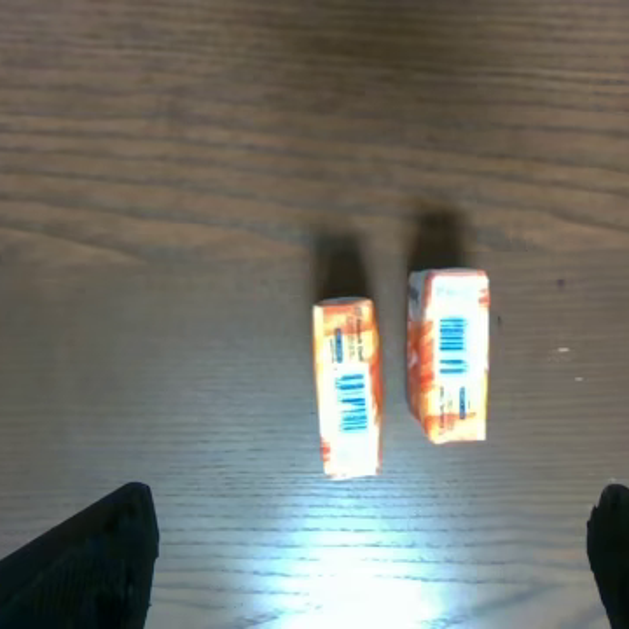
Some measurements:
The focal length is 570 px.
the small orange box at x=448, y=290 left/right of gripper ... Right
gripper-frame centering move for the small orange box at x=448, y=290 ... 0.033 m right, 0.023 m down
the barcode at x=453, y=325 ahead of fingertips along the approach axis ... 0.142 m
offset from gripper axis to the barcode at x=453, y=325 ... 0.036 m right, 0.037 m down
